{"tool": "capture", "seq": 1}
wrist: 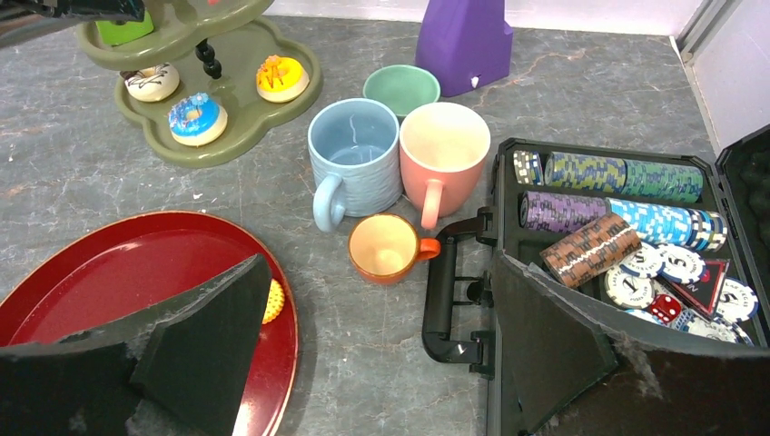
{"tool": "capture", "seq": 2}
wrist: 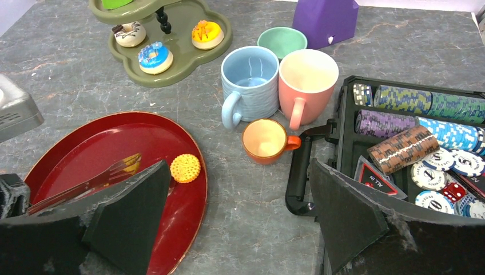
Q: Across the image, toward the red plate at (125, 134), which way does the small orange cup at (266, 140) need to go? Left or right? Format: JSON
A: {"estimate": "left"}
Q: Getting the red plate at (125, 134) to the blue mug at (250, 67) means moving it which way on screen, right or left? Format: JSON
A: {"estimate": "right"}
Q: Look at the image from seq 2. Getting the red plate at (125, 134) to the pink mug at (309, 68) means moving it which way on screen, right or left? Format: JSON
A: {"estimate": "right"}
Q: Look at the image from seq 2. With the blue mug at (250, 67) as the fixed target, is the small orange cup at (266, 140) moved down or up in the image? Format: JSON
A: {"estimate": "up"}
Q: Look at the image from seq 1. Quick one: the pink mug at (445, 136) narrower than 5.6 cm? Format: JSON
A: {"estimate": false}
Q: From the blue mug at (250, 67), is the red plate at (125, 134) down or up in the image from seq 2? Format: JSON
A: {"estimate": "down"}
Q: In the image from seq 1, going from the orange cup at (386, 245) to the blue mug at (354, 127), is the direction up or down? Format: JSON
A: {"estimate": "up"}
